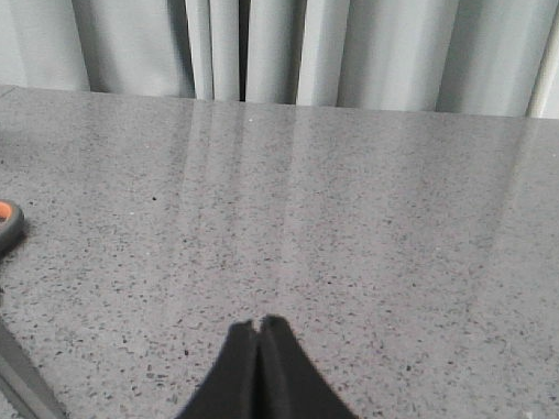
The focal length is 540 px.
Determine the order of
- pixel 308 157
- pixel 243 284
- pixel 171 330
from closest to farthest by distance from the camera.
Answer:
pixel 171 330 < pixel 243 284 < pixel 308 157

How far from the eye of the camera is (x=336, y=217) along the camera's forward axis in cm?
35.4

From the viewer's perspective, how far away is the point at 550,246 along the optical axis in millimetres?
340

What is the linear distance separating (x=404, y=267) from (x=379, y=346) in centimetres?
7.4

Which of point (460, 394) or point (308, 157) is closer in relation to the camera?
point (460, 394)

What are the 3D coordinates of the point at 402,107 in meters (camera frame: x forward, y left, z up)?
(0.625, -0.140, 0.117)

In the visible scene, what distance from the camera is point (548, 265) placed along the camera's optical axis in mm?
318

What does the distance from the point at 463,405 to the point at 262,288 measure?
10.5 centimetres

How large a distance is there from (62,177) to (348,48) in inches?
14.47

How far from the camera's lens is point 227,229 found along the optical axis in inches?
12.77

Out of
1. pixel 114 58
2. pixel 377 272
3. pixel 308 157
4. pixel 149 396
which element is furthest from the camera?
pixel 114 58

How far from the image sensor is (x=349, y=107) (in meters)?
0.646

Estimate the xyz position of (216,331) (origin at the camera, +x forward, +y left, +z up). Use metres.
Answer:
(0.238, 0.028, -0.054)

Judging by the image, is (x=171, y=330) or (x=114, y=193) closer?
(x=171, y=330)

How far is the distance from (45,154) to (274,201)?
186 mm

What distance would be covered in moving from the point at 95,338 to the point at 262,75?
17.20 inches

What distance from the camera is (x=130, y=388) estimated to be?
8.06 inches

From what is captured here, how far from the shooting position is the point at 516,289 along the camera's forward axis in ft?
0.956

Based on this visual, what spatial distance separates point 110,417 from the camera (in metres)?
0.192

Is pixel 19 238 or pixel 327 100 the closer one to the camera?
pixel 19 238

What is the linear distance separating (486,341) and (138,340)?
0.512 feet

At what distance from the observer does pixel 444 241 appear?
0.336 meters

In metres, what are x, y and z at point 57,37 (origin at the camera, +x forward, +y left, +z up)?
(0.559, 0.231, 0.178)
